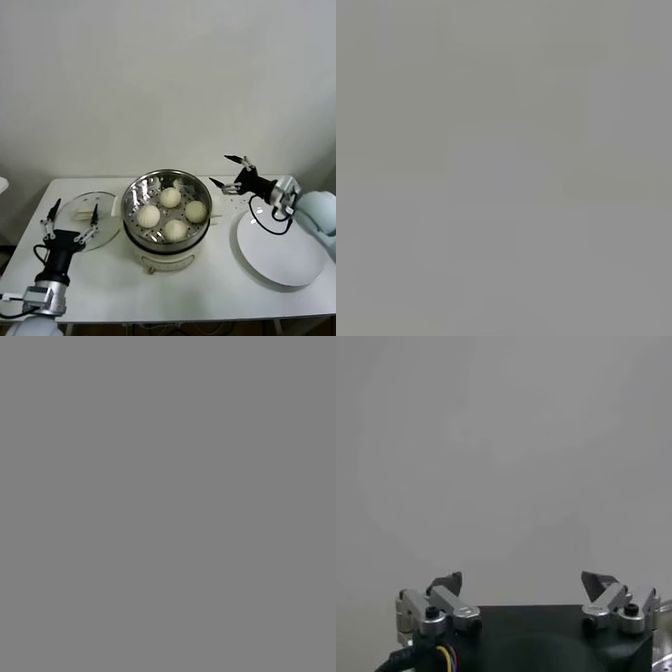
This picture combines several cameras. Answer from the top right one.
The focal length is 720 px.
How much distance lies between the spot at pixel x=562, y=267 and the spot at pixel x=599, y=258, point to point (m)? 0.024 meters
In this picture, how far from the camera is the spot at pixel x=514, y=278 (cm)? 48.2 centimeters
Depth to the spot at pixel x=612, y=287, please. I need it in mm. 445 millimeters
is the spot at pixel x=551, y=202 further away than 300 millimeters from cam yes
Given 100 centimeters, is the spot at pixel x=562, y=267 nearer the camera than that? yes
